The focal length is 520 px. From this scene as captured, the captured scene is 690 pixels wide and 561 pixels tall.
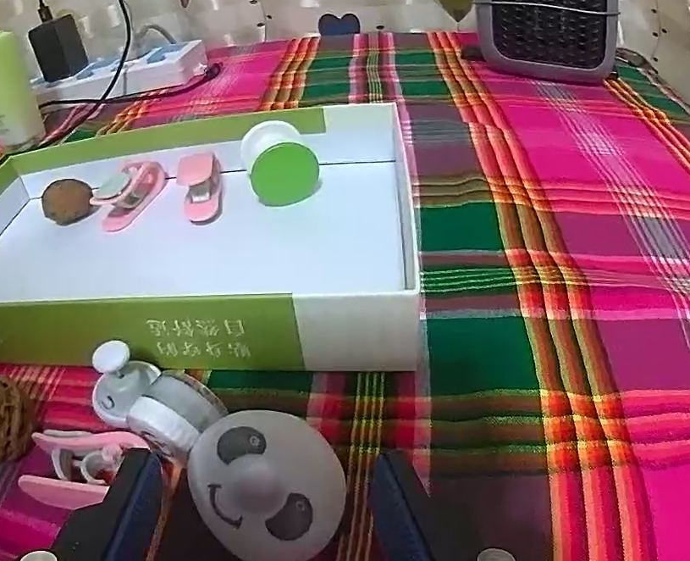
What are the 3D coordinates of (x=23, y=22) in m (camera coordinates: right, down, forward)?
(-0.404, -0.358, 0.533)

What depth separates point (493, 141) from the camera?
29.6 centimetres

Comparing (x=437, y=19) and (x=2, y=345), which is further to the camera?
(x=437, y=19)

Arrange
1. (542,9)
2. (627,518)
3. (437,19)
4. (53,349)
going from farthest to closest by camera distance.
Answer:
(437,19), (542,9), (53,349), (627,518)

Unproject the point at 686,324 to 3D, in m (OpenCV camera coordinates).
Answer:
(0.139, 0.014, 0.177)

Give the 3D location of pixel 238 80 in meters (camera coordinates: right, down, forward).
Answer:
(-0.088, -0.178, 0.431)

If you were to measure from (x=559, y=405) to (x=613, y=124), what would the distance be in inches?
9.88

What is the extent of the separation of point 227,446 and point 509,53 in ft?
1.229

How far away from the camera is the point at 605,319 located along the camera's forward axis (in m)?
0.183

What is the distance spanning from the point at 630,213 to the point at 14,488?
0.971 ft

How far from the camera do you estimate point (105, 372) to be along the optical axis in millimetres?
145

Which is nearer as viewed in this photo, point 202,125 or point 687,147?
point 202,125

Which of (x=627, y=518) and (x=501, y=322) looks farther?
(x=501, y=322)

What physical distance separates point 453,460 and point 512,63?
34.6cm

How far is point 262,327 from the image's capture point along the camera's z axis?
0.162 meters

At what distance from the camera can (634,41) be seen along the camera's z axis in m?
0.536

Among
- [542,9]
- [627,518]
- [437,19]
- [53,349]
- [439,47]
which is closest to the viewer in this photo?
[627,518]

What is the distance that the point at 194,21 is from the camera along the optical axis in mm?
543

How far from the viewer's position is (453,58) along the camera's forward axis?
0.435 metres

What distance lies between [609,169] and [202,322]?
0.789ft

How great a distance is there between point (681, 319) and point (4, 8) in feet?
2.511

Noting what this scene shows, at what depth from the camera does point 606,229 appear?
0.750ft

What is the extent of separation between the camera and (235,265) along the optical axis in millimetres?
223
